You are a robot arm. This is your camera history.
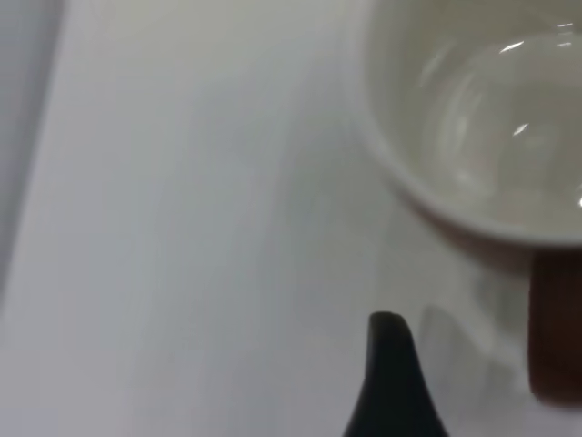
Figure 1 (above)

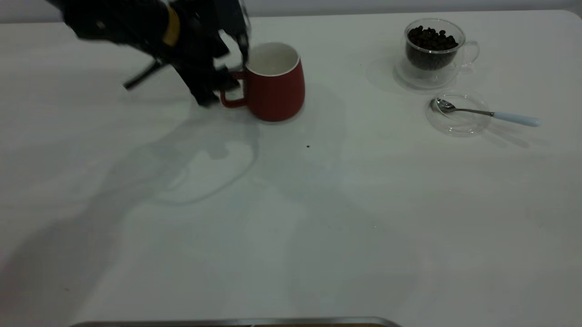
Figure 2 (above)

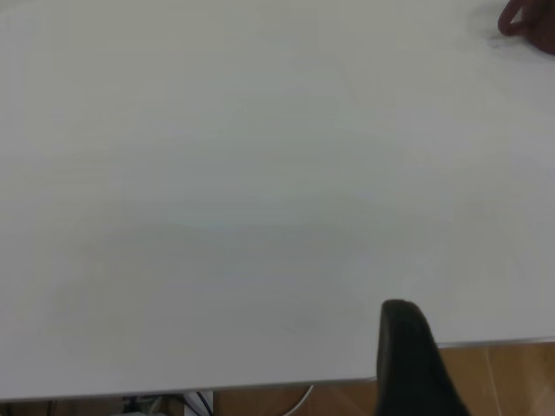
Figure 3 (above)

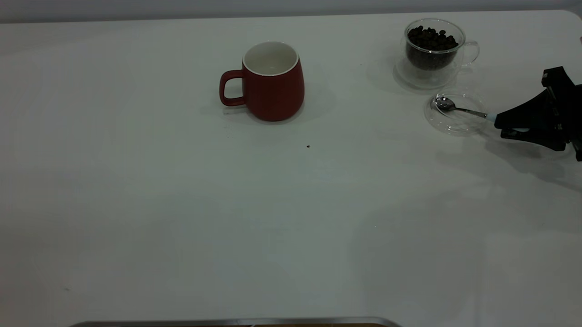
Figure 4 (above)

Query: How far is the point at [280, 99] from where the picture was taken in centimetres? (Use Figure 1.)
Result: Depth: 26.5 cm.
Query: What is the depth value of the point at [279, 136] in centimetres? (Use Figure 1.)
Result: Depth: 26.3 cm.
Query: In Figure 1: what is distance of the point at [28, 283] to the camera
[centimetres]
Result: Somewhere near 31.7 cm.
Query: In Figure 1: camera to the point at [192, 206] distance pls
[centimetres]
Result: I'd estimate 27.8 cm.
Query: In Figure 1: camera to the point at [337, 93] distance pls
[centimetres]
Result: The point at [337, 93] sits about 25.3 cm away.
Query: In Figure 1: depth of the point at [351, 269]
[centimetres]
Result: Approximately 23.5 cm.
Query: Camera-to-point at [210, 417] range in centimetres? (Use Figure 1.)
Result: Estimated at 25.6 cm.
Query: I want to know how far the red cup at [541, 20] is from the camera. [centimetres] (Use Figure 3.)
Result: Close to 55.5 cm.
